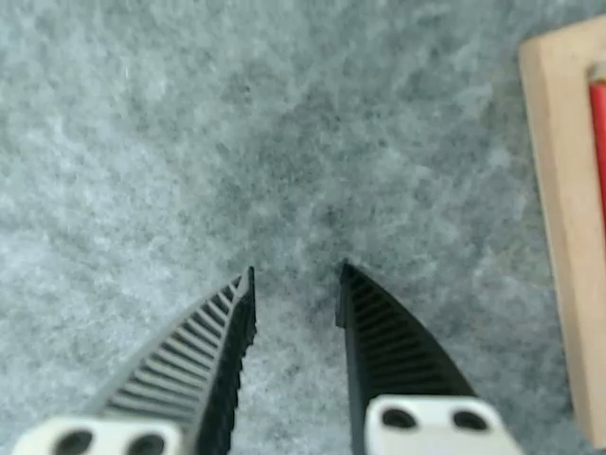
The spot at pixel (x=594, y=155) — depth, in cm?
The depth of the spot at pixel (x=594, y=155) is 10.3 cm.
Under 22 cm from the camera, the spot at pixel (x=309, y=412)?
yes
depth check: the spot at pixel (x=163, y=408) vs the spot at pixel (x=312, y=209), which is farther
For the spot at pixel (x=163, y=408) versus the spot at pixel (x=312, y=209), the deeper object is the spot at pixel (x=312, y=209).
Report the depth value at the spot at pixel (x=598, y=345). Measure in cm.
From where the picture was taken, the spot at pixel (x=598, y=345) is about 11.9 cm away.
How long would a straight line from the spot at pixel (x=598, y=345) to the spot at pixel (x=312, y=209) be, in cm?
A string stretched from the spot at pixel (x=598, y=345) to the spot at pixel (x=312, y=209) would measure 8.9 cm.
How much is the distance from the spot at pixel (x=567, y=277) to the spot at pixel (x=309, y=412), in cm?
The straight-line distance between the spot at pixel (x=567, y=277) and the spot at pixel (x=309, y=412) is 8.5 cm.
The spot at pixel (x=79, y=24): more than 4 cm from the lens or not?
yes
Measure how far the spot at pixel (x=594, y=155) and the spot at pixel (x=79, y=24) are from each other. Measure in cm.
The spot at pixel (x=79, y=24) lies at a distance from the spot at pixel (x=594, y=155) of about 12.8 cm.
